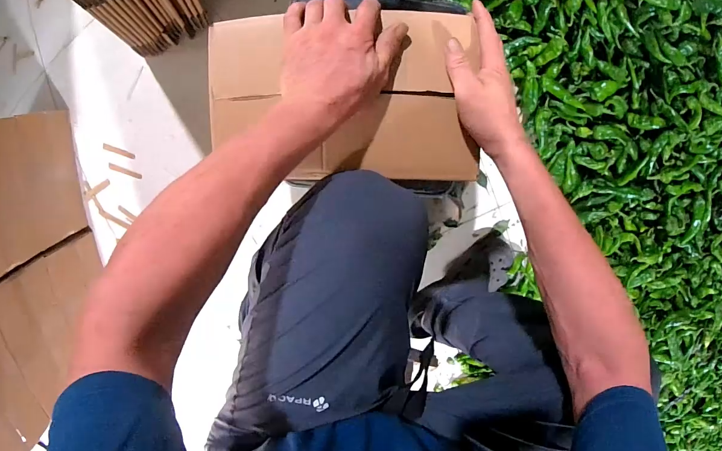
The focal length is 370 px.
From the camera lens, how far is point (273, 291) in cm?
33.9

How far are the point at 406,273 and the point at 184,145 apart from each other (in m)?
0.557

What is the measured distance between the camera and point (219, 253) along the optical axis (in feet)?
0.813

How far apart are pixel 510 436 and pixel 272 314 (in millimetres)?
310

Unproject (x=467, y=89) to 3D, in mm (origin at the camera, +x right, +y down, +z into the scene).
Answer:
(100, -130, 326)

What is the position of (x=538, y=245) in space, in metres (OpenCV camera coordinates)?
(0.171, 0.018, 0.328)

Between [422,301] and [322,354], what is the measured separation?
1.356 ft

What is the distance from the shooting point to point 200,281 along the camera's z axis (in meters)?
0.232

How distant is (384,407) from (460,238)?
1.412ft

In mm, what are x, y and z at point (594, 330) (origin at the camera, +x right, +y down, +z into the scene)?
(212, 94, 277)

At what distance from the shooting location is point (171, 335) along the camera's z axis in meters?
0.204

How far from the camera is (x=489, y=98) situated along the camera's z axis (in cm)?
32.3

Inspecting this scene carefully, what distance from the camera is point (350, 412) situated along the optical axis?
342 millimetres

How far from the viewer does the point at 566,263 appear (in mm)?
303

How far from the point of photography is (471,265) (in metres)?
0.695

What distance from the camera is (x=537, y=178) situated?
319 mm
